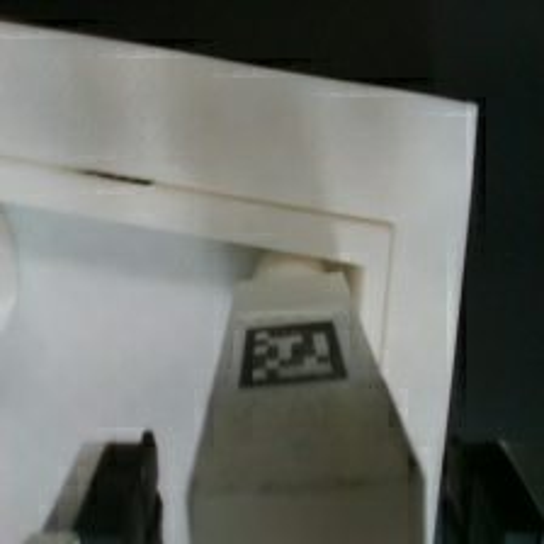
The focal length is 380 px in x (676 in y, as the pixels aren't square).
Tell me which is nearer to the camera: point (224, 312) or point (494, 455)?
point (494, 455)

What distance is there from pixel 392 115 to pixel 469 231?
0.05m

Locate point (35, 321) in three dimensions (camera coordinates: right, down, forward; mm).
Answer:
(-88, 11, 140)

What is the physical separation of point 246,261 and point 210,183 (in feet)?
0.10

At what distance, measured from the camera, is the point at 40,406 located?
0.14 meters

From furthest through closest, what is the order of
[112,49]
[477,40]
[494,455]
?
[477,40]
[112,49]
[494,455]

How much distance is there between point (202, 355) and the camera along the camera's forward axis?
0.14m

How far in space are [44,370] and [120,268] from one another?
0.04m

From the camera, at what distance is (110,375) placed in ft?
0.47

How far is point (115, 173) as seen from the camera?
0.11 m

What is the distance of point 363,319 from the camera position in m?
0.11

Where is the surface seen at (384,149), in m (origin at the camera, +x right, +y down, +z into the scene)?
(0.030, -0.018, 0.106)

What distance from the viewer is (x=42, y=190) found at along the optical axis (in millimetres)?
109

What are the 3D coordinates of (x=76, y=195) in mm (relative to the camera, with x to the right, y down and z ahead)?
(-56, -11, 108)

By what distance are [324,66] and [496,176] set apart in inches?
2.47

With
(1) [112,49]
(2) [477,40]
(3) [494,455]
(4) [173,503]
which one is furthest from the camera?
(4) [173,503]

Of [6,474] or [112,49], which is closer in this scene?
[112,49]

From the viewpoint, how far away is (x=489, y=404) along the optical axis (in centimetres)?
14.1

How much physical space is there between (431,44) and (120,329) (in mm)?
121

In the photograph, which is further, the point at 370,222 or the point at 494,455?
the point at 370,222

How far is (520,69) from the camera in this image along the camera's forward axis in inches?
5.02

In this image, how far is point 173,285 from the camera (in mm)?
137

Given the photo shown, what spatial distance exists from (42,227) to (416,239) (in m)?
0.12
